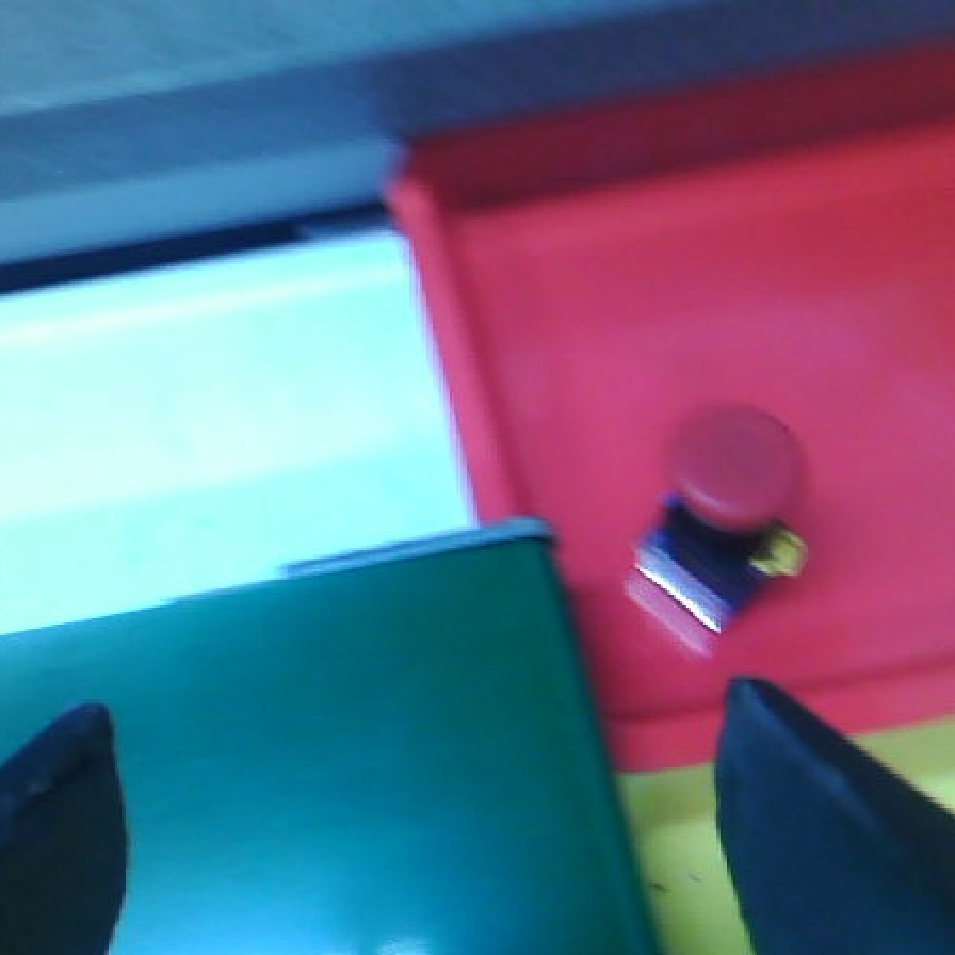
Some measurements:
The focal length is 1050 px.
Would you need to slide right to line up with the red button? yes
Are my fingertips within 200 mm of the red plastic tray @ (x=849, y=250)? no
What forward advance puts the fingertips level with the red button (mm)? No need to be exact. 183 mm in the pointing direction.
